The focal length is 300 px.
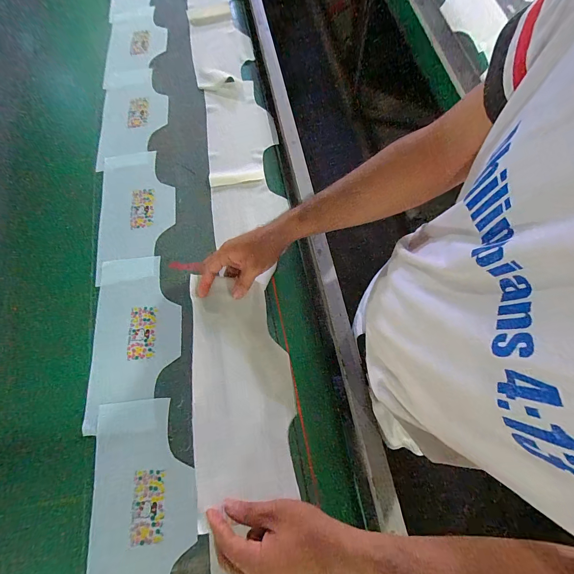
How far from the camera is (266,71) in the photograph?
2.766 ft

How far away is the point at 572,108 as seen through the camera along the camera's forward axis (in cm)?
18.5

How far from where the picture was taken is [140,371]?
1.816 ft

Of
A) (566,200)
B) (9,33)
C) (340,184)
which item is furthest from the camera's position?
(9,33)

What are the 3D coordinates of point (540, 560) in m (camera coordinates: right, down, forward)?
(0.228, 0.246, 0.273)

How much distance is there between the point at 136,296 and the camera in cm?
60.2

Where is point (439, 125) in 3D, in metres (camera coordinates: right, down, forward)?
(0.185, -0.195, 0.368)

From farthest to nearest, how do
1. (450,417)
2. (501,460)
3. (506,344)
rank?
(450,417) > (501,460) > (506,344)

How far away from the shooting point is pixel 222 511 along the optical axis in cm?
34.0

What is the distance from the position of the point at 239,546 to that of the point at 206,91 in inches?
36.68

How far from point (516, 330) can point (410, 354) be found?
0.435 ft

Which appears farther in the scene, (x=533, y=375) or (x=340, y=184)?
(x=340, y=184)

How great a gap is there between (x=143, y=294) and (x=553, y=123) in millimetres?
623

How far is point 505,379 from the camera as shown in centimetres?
21.0

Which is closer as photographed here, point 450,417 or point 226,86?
point 450,417

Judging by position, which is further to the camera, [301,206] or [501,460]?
[301,206]

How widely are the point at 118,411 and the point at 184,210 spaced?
0.419m

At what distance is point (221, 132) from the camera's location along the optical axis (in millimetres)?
716

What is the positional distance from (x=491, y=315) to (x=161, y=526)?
54.5 centimetres

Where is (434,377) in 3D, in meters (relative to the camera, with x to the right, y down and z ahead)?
(0.146, 0.089, 0.299)

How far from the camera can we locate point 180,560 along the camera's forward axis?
0.453m

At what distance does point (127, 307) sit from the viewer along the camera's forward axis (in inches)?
23.42

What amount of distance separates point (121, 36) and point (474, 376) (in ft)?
4.118
